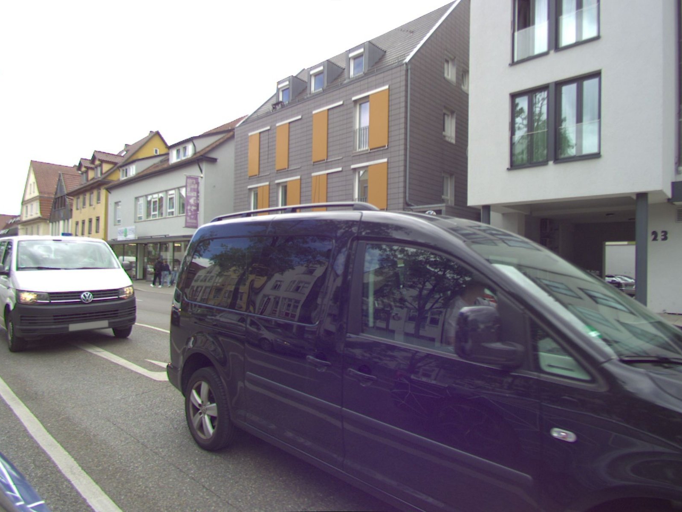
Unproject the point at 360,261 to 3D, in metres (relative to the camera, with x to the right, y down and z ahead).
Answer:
(0.12, 0.03, 2.40)

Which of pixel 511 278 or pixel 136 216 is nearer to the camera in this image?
pixel 511 278

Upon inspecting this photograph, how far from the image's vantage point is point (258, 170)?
22.3 m

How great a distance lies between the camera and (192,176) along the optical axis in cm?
2789

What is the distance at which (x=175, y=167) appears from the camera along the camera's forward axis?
2859cm

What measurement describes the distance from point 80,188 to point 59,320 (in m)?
41.8

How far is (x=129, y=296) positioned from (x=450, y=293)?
6.75 m

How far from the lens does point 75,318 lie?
6867 mm

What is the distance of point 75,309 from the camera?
6.85 metres

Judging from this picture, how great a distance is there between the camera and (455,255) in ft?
6.60

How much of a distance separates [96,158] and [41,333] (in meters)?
40.7

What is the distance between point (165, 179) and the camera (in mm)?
30528

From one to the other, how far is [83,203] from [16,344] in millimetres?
43551

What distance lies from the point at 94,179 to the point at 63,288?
41359 mm

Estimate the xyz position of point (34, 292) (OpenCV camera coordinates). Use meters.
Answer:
(-4.84, 0.56, 6.70)

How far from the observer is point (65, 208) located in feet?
156

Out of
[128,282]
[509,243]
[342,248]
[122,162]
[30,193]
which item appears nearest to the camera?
[509,243]

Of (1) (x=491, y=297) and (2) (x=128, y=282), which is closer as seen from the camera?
(1) (x=491, y=297)

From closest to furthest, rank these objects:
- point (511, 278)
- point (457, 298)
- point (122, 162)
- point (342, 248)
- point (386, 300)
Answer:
1. point (511, 278)
2. point (342, 248)
3. point (457, 298)
4. point (386, 300)
5. point (122, 162)

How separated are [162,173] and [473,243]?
104ft

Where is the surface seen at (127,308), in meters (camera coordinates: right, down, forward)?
(-3.77, 0.91, 7.52)

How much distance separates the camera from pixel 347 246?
2.41m

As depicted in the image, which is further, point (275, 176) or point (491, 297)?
point (275, 176)
